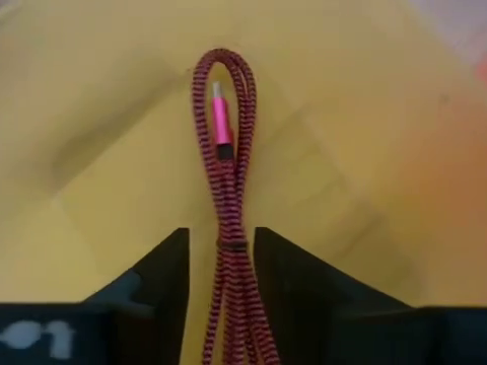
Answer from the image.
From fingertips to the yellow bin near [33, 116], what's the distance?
9.8 cm from the fingertips.

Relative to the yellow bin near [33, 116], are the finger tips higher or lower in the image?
The finger tips are lower in the image.

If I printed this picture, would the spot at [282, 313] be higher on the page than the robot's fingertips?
No.

